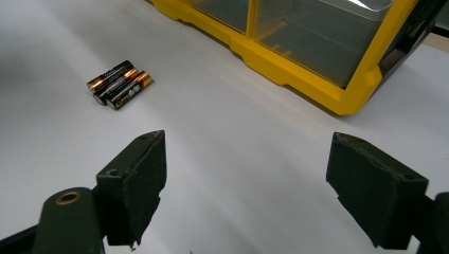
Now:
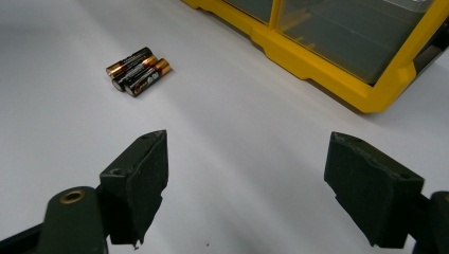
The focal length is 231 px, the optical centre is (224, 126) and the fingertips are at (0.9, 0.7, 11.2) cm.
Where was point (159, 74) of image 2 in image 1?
[140, 87]
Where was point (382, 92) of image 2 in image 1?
[353, 95]
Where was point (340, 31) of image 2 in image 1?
[312, 38]
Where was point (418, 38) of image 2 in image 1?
[379, 44]
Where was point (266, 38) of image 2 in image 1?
[244, 47]
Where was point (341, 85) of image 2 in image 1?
[316, 89]
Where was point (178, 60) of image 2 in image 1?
[158, 72]
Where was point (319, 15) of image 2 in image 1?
[294, 23]
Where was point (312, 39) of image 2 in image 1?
[288, 47]
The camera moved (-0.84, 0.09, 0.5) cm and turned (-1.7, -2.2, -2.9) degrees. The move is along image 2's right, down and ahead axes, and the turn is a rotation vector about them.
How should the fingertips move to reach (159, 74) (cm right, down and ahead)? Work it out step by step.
In image 1: (140, 87)
Lens distortion: small
With the camera's turn undone = (140, 87) rotated by (1.7, 2.2, 2.9) degrees = (152, 77)
Shift in x = 152 - 159 = -7 px, too small to triangulate
Depth by eye: about 23.1 cm
Right of the camera = (x - centre x) * depth / focal length = (159 - 224) * 23.1 / 231 = -6.5 cm
Down from the camera = (y - centre y) * depth / focal length = (74 - 126) * 23.1 / 231 = -5.2 cm
From the fingertips = (right, down, depth) - fingertips = (-6.5, -5.2, 23.1) - (0.9, 0.7, 11.2) = (-7.4, -5.9, 11.9) cm
If I closed now, would that point be between the fingertips? no
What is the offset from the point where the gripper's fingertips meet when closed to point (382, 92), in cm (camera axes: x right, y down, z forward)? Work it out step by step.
In image 1: (353, 95)
Lens distortion: small
With the camera's turn undone = (353, 95) rotated by (1.7, 2.2, 2.9) degrees = (367, 94)
Shift in x = 367 - 382 = -15 px
Pixels from centre = 367 - 224 = 143 px
Depth = (focal length * move right - pixels from centre * move ahead) / shift = (231 * (-0.84) - 143 * 0.5) / (-15) = (-194.04 - 71.5) / (-15) = -265.54 / (-15) = 17.7 cm
Right of the camera: about 12.3 cm
Down from the camera: about -2.7 cm
From the fingertips = (right, down, depth) - fingertips = (12.3, -2.7, 17.7) - (0.9, 0.7, 11.2) = (11.4, -3.4, 6.5) cm
If I closed now, would that point be between the fingertips? no
